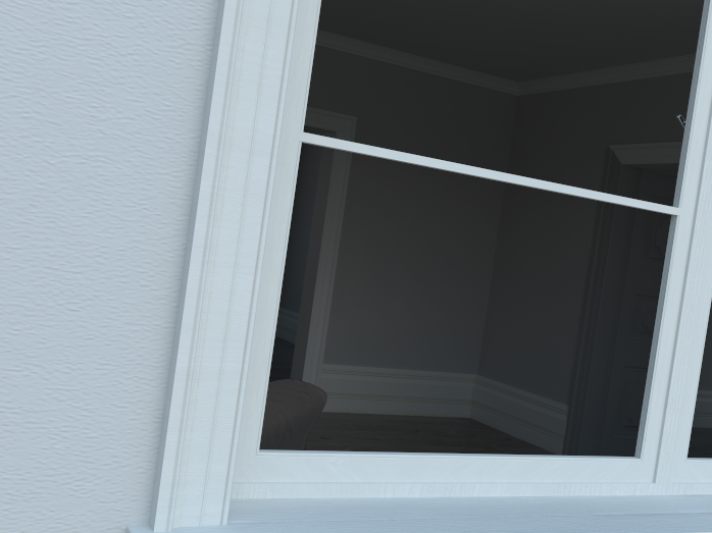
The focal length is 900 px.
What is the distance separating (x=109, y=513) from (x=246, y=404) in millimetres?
331

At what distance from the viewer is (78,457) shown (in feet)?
4.65

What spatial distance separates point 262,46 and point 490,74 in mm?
5852

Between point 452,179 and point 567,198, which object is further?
point 452,179

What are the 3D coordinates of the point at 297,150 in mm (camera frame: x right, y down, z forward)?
(-108, -215, 1683)

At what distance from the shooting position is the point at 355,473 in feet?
5.89

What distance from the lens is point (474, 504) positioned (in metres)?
1.85

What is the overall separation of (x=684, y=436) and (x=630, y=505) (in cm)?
28

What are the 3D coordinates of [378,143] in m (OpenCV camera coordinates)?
(0.17, -0.93, 6.81)

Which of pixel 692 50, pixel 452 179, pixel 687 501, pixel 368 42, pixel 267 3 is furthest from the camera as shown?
pixel 452 179

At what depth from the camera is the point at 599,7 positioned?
4.91 m

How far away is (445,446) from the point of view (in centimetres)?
608

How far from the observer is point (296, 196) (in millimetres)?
11309

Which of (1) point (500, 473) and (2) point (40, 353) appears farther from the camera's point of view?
(1) point (500, 473)

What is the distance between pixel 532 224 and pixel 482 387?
1377 mm

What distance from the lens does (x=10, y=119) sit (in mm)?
1335

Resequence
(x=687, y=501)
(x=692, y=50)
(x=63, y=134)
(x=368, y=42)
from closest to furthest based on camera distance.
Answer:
(x=63, y=134) < (x=687, y=501) < (x=692, y=50) < (x=368, y=42)

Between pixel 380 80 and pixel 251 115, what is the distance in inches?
214

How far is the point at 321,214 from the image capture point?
671 centimetres

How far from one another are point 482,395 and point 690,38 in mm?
3219

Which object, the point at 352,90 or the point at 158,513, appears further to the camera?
the point at 352,90

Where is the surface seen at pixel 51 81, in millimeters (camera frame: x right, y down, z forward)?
(-449, -274, 1356)

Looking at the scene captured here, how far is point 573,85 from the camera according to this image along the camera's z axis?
667 cm
